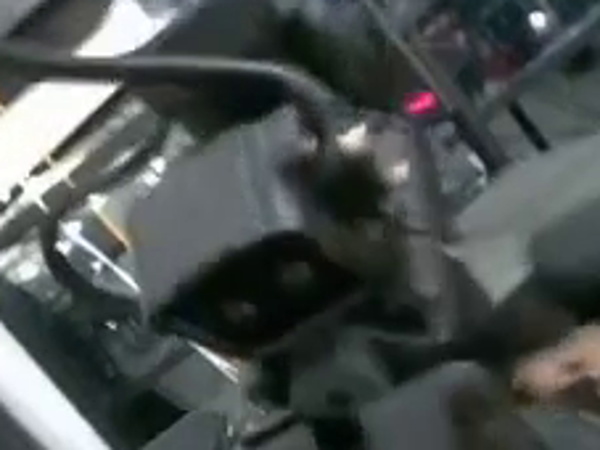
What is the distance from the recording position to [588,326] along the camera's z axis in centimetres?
20.0

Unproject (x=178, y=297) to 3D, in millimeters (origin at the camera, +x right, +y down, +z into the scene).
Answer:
(-28, 17, 199)

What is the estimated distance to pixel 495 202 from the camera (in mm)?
1448

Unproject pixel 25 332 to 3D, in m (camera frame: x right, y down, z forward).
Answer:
(-1.194, 0.467, 3.686)

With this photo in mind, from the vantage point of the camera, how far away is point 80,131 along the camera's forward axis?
361.3 centimetres

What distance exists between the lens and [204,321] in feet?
0.681

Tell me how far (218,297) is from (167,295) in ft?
0.040

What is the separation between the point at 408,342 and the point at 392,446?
0.026 m

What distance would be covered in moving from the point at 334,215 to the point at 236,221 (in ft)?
0.077

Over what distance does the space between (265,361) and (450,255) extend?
2.26 inches

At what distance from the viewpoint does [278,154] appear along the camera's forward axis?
0.199m

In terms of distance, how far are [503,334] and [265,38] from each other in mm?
105

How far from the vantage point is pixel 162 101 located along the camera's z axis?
0.241 meters

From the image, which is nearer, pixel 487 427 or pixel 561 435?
pixel 561 435

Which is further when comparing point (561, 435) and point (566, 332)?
point (566, 332)

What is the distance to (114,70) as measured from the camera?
0.223 metres

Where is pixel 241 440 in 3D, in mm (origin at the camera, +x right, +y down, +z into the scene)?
(-15, 57, 222)

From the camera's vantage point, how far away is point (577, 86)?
3.612 m

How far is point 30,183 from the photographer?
3.629m
